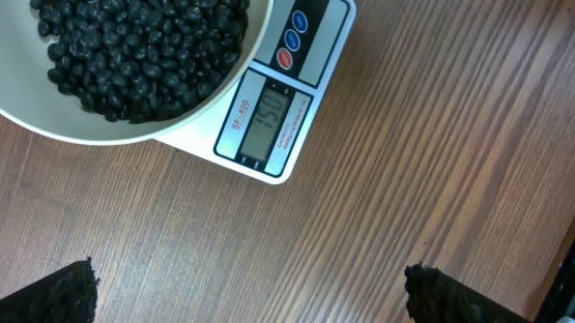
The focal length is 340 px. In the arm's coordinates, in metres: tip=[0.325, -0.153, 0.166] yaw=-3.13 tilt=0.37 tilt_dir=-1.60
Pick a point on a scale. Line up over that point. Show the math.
Scale: at (249, 135)
Spot straight below the gripper: (254, 184)
Offset right in the picture ≈ -0.005 m
Offset up in the picture ≈ 0.040 m
Picture right, in the arm's axes = (cos(yaw), sin(yaw)) = (cos(-3.13), sin(-3.13)) = (-1.000, -0.012)
Picture up, in the arm's axes = (-sin(yaw), cos(yaw)) = (0.012, -1.000)
Move = offset right × picture right + offset up × picture up = -0.005 × (-1.000, -0.012) + 0.040 × (0.012, -1.000) = (0.005, -0.040) m
Goal = tip + move = (0.325, -0.153) + (0.005, -0.040) = (0.330, -0.193) m
Distance to move = √(0.005² + (-0.040)²) = 0.040 m
Lined up before moving (within 0.02 m)? 0.040 ≥ 0.02, so no
